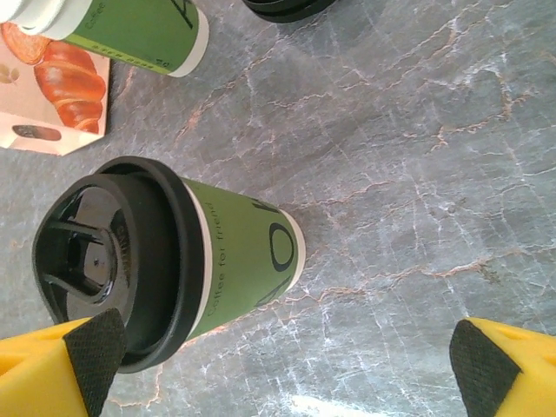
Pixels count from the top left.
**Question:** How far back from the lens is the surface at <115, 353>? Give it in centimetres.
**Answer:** It's roughly 9.3 centimetres from the lens.

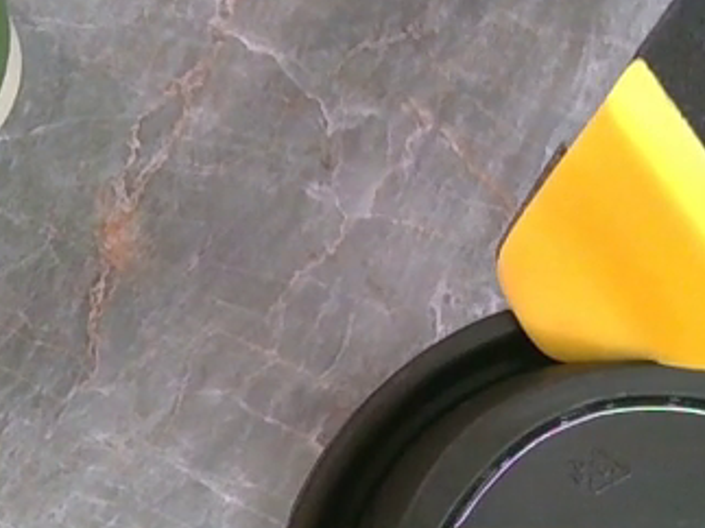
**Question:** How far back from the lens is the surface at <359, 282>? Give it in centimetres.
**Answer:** It's roughly 22.1 centimetres from the lens.

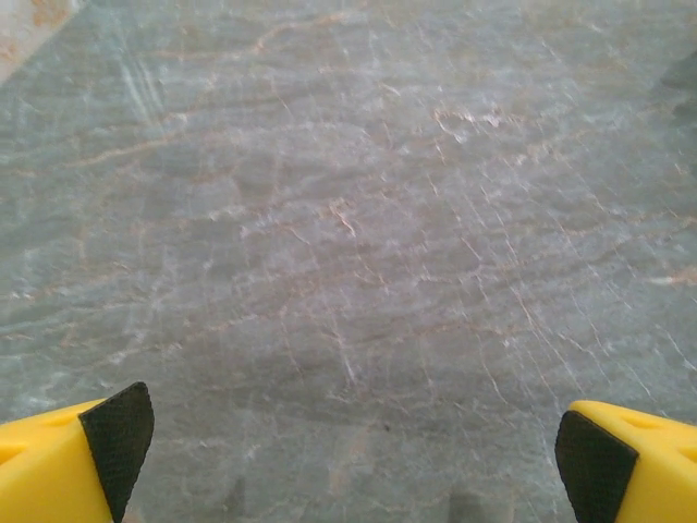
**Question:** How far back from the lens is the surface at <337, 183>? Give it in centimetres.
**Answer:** It's roughly 21.0 centimetres from the lens.

